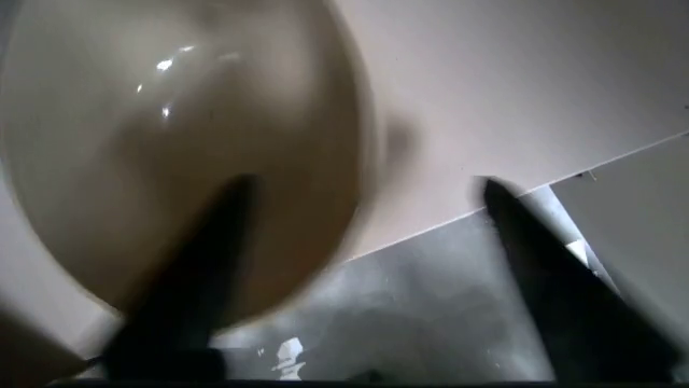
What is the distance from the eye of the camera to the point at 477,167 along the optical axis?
0.592 feet

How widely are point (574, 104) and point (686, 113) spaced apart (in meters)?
0.047

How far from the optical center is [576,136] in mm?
169

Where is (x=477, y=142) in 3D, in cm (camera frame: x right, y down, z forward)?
(6.8, -2.5, 17.8)

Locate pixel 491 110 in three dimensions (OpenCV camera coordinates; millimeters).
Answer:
(73, -41, 173)

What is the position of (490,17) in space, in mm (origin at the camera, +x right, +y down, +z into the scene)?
(70, -83, 166)

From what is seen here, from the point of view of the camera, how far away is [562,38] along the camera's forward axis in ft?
0.530

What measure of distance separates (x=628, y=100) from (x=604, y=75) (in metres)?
0.016

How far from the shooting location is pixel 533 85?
168 mm

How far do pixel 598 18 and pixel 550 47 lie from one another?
0.022m

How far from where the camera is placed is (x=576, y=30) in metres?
0.160

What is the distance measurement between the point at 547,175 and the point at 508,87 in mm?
47

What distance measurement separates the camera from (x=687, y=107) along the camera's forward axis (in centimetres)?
15.9

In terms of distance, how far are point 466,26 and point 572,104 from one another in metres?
0.062

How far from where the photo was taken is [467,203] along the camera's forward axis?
0.602ft

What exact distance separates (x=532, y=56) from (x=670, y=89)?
62 millimetres

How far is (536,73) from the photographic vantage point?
166 mm

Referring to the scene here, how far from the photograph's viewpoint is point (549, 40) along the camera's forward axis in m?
0.163
